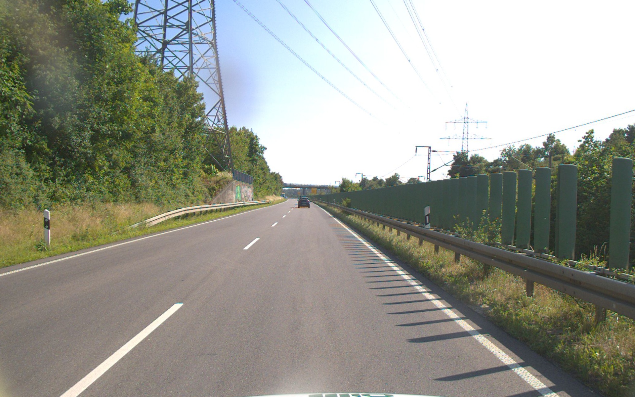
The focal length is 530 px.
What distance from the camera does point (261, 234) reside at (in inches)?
850

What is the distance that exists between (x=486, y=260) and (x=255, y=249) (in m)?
7.86

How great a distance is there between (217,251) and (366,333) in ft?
30.8

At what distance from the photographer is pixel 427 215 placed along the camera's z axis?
544 inches

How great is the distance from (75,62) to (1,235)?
36.8 ft

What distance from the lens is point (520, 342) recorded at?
19.0ft

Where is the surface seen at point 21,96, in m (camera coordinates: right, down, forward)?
(-11.03, -3.44, 19.56)

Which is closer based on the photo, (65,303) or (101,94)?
(65,303)

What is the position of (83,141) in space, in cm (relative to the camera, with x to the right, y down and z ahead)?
(-1000, -213, 2231)

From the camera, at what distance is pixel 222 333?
20.0 feet

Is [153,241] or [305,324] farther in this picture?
[153,241]

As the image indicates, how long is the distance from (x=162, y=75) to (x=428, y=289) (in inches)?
1344

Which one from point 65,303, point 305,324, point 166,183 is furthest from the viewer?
point 166,183

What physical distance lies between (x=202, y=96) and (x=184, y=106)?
274 centimetres

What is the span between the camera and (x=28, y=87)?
20453 mm

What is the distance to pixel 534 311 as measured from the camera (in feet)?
23.5

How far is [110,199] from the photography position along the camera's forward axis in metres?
26.0

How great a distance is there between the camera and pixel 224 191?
49837 millimetres

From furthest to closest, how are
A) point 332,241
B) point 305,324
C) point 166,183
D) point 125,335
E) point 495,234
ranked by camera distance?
point 166,183
point 332,241
point 495,234
point 305,324
point 125,335

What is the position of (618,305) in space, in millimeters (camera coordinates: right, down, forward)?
(2928, 1038, 5288)

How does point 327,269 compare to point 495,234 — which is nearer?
point 495,234

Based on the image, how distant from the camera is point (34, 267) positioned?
10903mm

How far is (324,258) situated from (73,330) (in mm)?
7878
